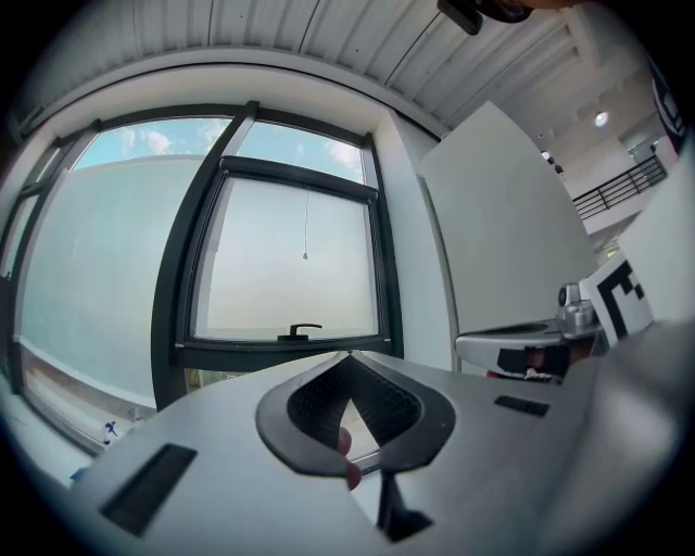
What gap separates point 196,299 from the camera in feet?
1.560

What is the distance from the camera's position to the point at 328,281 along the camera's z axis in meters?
0.744

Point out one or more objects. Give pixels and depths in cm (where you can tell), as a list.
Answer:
- cord (304,255)
- handle (295,328): 60.8 cm

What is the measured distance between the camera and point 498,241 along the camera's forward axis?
366 millimetres

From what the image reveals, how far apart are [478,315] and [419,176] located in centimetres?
66.7

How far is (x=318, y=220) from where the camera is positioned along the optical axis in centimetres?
80.8

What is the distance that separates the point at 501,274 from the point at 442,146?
576 mm

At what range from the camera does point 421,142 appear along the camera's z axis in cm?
91.2

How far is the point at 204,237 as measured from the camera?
0.518 m

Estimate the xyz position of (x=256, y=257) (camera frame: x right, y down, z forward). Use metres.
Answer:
(-0.381, -0.074, 0.634)

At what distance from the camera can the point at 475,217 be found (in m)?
0.435

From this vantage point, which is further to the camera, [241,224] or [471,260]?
[241,224]

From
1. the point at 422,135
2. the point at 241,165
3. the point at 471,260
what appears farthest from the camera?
the point at 422,135

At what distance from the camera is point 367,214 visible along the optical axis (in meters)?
0.918

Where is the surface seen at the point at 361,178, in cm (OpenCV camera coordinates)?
(9.2, -68.4, 105.4)

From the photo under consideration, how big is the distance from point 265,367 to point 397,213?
2.992 feet

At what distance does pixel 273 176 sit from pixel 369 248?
61.2 centimetres
